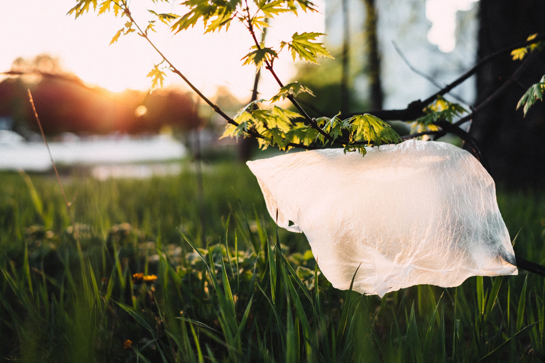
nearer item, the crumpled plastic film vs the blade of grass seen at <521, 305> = crumpled plastic film
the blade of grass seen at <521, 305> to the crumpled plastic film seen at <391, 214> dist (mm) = 262
